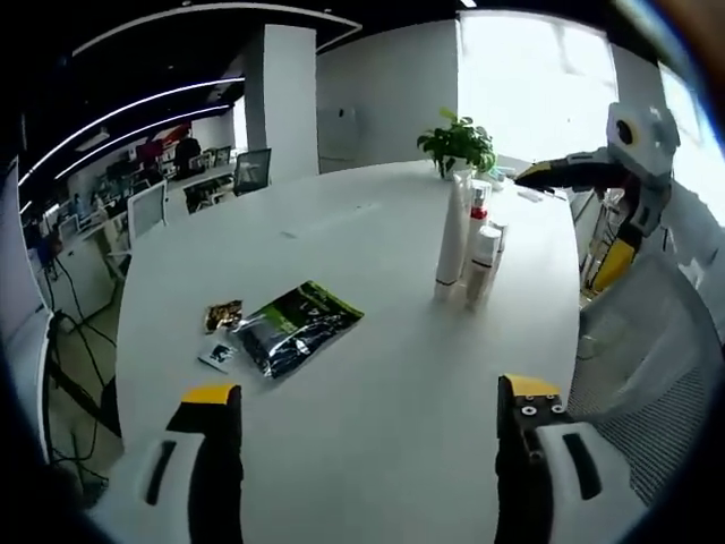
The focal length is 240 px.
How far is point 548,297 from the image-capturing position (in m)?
0.332

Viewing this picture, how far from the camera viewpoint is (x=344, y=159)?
3.351m

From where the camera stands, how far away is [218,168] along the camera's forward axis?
2.391 meters

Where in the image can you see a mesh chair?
(650, 374)

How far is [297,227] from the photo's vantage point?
578 millimetres

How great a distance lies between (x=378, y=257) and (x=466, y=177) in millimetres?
232

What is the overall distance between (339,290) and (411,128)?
9.320 ft

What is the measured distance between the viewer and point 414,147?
2610 mm

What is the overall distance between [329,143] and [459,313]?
3.792m

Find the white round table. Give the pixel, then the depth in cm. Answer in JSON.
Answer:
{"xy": [375, 374], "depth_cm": 24.3}

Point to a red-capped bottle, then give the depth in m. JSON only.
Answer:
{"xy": [476, 214], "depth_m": 0.301}

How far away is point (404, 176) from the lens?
111.6 centimetres

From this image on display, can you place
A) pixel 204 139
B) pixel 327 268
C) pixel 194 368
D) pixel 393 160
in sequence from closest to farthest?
1. pixel 194 368
2. pixel 327 268
3. pixel 393 160
4. pixel 204 139

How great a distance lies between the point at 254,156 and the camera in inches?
75.99

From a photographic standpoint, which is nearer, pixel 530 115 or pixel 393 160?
pixel 530 115

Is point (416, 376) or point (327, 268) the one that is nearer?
point (416, 376)

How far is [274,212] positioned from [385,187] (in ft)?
1.458

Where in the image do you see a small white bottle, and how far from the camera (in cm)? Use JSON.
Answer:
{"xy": [486, 261], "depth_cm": 26.7}

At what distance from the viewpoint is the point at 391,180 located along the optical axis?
1014mm

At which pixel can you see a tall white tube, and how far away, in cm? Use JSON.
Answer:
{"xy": [451, 241], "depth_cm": 28.5}

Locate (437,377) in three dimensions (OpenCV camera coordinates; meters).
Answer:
(0.077, 0.115, 0.234)

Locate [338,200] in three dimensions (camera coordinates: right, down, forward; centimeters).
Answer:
(-9.5, -23.8, 76.7)

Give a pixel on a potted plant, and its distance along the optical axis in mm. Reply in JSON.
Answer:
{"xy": [457, 145], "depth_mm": 915}
